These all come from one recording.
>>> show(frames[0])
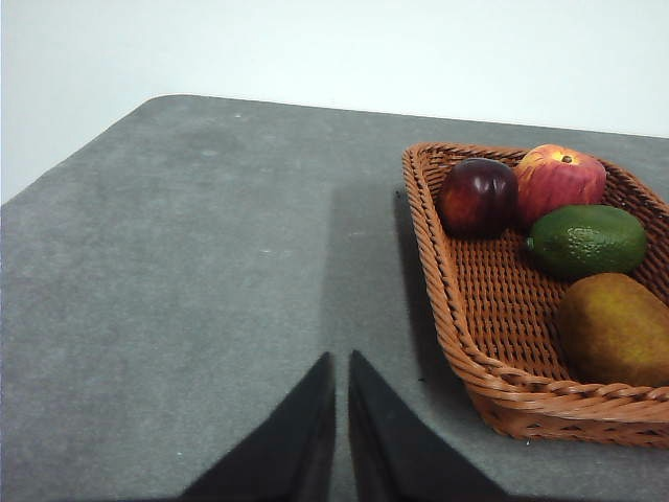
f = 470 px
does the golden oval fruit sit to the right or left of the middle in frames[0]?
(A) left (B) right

B

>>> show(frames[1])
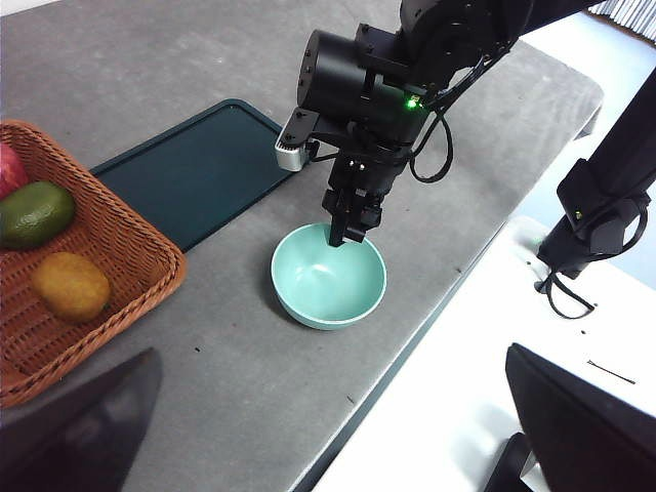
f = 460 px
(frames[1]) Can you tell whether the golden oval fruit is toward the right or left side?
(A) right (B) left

B

